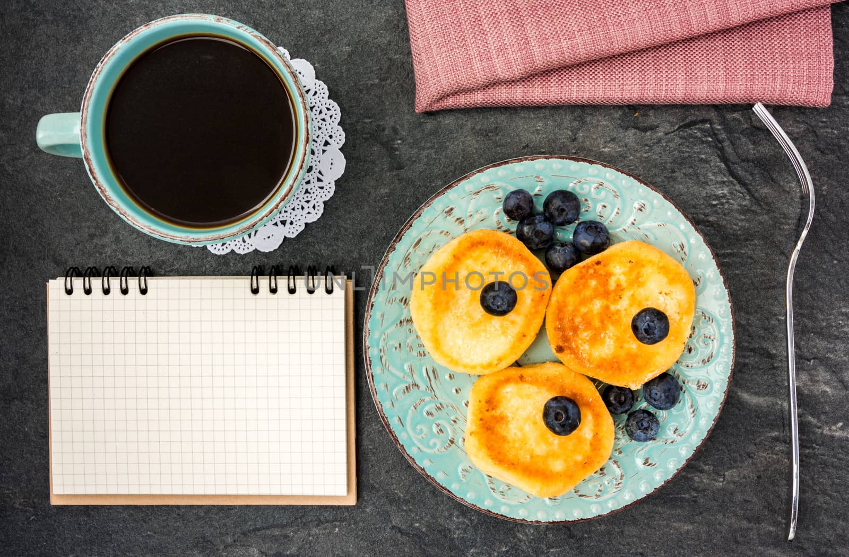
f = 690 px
The white lace doily at (313,176) and the patterned ceramic plate at (445,392) sit about 12.4cm from each other.
From the viewpoint of this photo, the spot at (822,418) is 35.9cm away.
The white lace doily lies at roughly 33.7cm from the camera.
The silver fork at (789,296) and the turquoise coffee mug at (94,118) are 33.1cm apart.
The estimated depth of the patterned ceramic plate at (445,392) from the camera is 33.3cm.
Relative to the camera, the kraft cardboard notebook cover sits at a depth of 34.9cm.
In this image, the depth of the silver fork is roughly 34.6cm.
